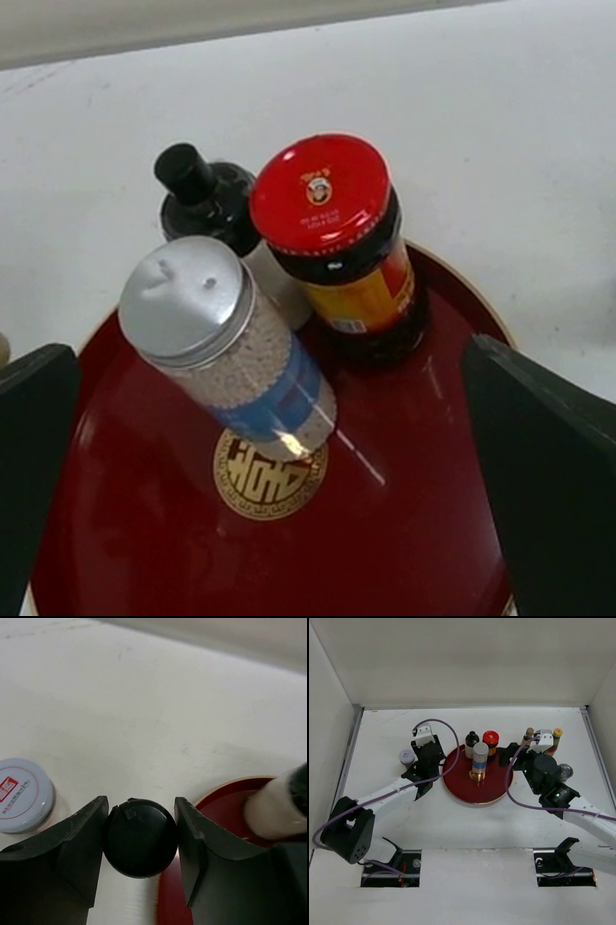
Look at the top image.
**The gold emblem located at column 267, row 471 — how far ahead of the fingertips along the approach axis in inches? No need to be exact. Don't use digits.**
three inches

